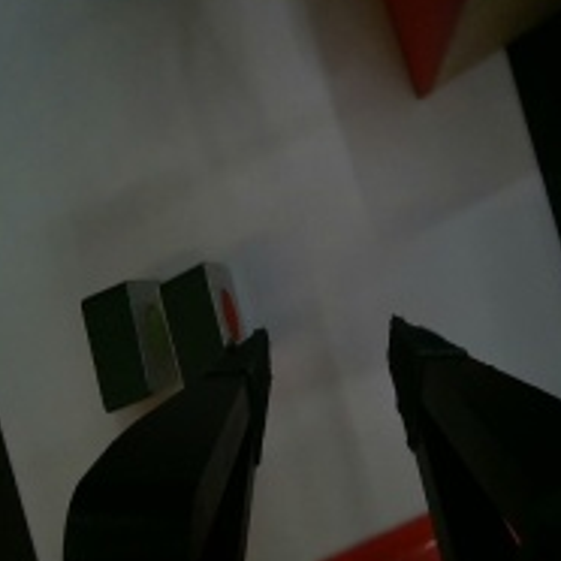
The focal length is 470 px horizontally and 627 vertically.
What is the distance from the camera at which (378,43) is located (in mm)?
190

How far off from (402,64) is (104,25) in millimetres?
124

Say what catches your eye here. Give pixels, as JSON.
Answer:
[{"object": "roll", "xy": [170, 339]}]

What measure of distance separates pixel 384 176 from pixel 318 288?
43 mm

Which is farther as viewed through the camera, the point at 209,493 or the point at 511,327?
the point at 511,327

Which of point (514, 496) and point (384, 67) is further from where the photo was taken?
point (384, 67)

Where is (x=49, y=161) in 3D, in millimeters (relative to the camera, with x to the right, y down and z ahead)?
(-96, -37, 203)

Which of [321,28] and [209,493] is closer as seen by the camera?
[209,493]

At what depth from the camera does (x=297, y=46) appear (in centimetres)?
19.3

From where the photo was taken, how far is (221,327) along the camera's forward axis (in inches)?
6.60

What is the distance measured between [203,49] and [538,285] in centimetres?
15.5

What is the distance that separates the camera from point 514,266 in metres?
0.19

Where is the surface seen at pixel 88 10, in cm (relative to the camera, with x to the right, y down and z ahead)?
(-7.9, -8.4, 20.1)

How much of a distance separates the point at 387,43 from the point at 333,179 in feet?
0.15

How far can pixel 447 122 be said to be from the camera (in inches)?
7.41

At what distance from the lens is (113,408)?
17.2 cm

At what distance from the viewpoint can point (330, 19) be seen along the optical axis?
192 mm

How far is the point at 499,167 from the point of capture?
0.19 meters
